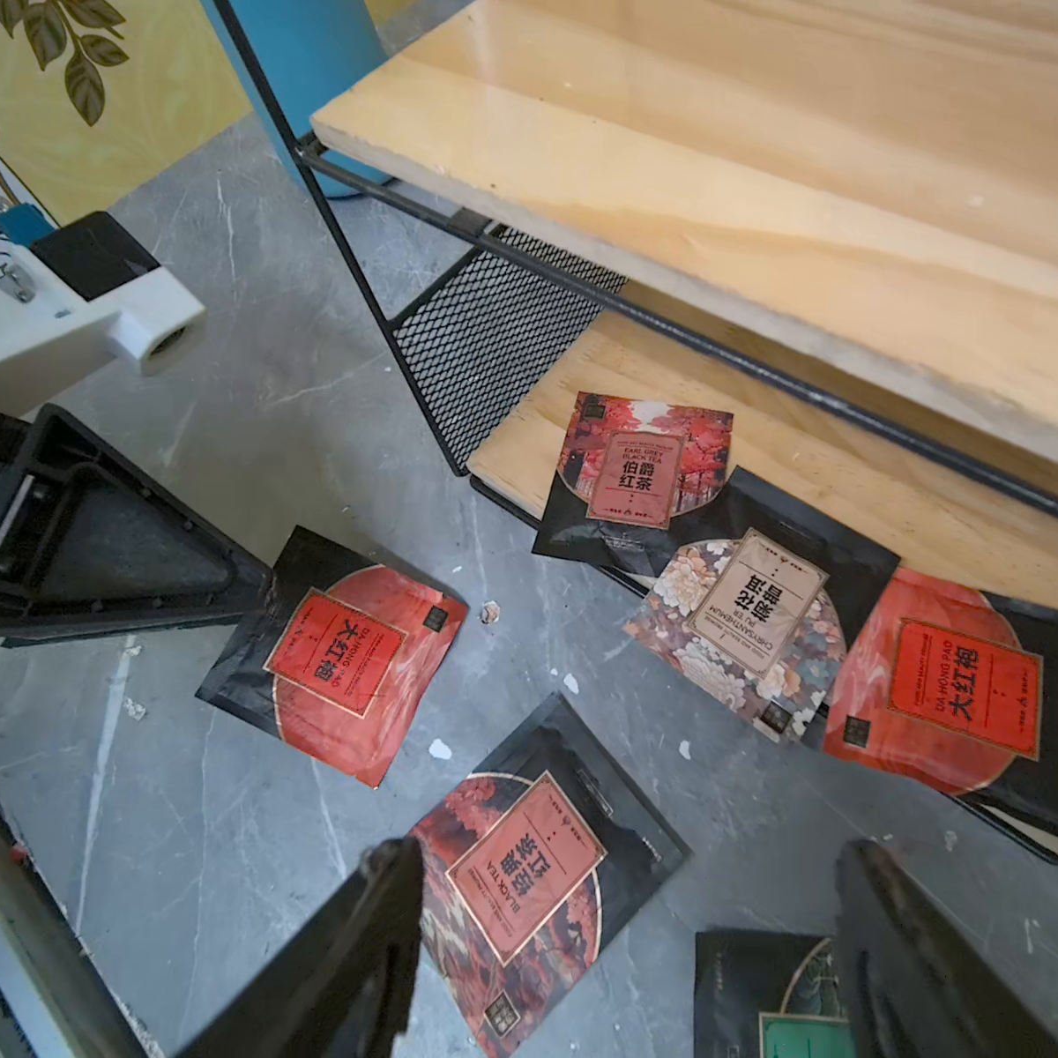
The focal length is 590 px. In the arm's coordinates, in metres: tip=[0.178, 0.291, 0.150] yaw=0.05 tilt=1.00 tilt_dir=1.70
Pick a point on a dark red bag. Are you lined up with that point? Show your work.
Dark red bag: at (539, 869)
Where the gripper would land, going straight down: (663, 895)
Gap right in the image ≈ -0.047 m
Gap up in the image ≈ 0.007 m
Image right, in the arm's axes = (cos(yaw), sin(yaw)) = (cos(0.05), sin(0.05)) = (0.999, 0.050)
Image up, in the arm's axes = (-sin(yaw), cos(yaw)) = (-0.050, 0.999)
Move = gap right × image right + gap up × image up = -0.047 × (0.999, 0.050) + 0.007 × (-0.050, 0.999) = (-0.047, 0.005) m
Target = tip + move = (0.178, 0.291) + (-0.047, 0.005) = (0.131, 0.296) m
Length of the move = √((-0.047)² + 0.005²) = 0.047 m
Lined up (within 0.02 m)? 0.047 ≥ 0.02, so no
